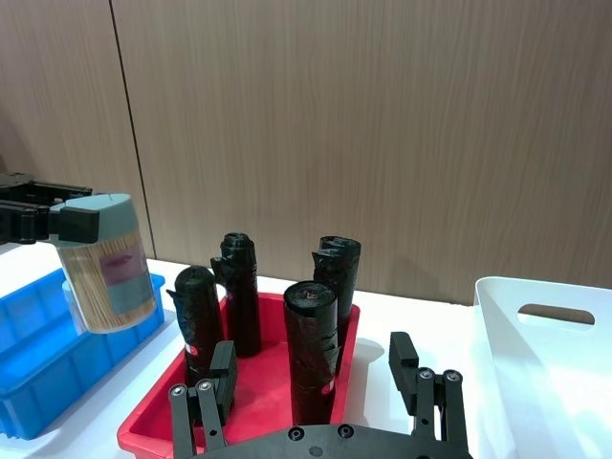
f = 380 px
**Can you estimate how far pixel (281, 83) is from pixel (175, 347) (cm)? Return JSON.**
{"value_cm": 40.8}

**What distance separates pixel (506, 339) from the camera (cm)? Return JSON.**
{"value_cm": 46.1}

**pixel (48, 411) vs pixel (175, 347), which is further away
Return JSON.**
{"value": "pixel (175, 347)"}

